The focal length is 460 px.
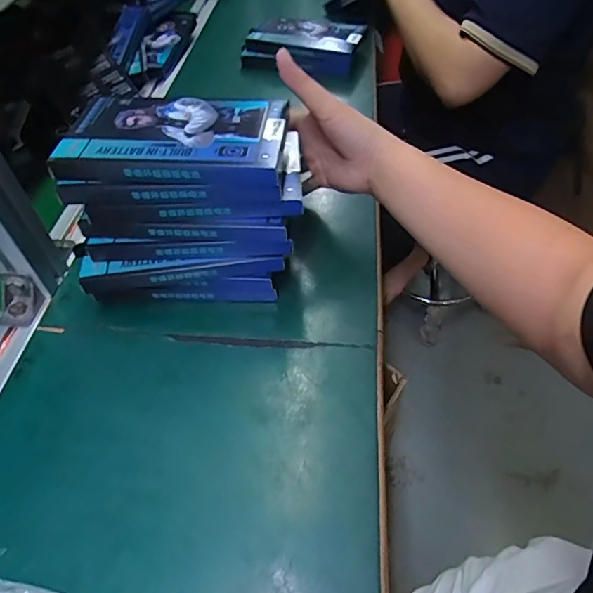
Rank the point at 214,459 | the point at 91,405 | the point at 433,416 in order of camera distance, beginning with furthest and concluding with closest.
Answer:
1. the point at 433,416
2. the point at 91,405
3. the point at 214,459

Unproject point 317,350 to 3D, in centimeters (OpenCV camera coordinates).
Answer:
(1.8, 4.4, 38.3)

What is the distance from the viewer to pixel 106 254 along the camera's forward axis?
38.0cm

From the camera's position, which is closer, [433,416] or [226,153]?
[226,153]

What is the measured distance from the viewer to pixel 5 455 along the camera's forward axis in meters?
0.337

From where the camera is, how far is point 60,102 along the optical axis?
1.935ft

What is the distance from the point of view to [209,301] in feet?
1.364

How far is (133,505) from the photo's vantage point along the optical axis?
0.309 meters

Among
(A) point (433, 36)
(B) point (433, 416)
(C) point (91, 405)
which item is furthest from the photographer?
(B) point (433, 416)

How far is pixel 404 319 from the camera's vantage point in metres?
1.232

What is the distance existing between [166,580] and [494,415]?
1.033 metres

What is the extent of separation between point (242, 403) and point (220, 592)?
0.401ft

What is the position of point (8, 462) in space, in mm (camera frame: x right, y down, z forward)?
(-208, 120, 333)

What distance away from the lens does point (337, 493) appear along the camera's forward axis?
308 mm

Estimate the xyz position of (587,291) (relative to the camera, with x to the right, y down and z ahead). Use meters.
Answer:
(0.182, -0.003, 0.289)

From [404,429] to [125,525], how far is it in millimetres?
915

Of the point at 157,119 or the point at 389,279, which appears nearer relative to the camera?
the point at 157,119

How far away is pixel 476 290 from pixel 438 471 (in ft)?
2.657

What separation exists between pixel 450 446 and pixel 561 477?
0.240 metres

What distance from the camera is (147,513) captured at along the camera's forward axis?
0.306 metres

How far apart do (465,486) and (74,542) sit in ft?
3.038

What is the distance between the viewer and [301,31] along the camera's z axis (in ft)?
2.343
